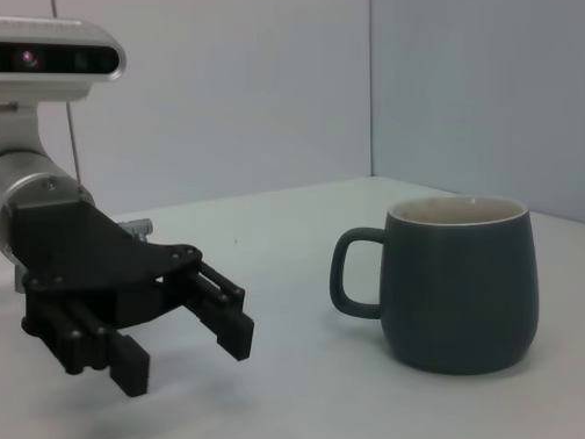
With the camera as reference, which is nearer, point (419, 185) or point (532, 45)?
point (532, 45)

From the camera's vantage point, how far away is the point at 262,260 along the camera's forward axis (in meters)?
0.628

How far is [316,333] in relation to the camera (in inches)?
18.03

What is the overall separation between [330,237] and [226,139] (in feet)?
0.831

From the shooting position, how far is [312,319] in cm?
48.3

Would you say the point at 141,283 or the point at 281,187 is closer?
the point at 141,283

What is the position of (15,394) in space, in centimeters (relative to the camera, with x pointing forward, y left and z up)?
(40.0, 15.4, -9.8)

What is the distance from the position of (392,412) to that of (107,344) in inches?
5.69

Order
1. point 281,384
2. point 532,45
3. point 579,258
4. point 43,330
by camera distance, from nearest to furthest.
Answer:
point 43,330 < point 281,384 < point 579,258 < point 532,45

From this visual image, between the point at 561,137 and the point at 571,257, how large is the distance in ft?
0.501

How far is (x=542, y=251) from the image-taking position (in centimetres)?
60.7

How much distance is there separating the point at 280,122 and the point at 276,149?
3.5cm

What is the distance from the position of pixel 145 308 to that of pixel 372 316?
0.152 meters

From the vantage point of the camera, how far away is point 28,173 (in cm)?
39.5

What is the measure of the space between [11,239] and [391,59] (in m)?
0.634

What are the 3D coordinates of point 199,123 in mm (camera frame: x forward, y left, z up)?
(861, 113, 116)

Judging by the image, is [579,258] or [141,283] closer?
[141,283]

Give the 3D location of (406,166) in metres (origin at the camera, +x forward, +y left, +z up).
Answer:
(0.915, -0.149, 0.069)

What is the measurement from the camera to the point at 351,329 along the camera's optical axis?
1.519ft

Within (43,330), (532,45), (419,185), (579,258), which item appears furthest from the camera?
(419,185)

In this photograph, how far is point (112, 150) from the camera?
2.707 feet

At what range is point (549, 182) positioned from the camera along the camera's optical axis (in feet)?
2.330

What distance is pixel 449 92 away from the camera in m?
0.819
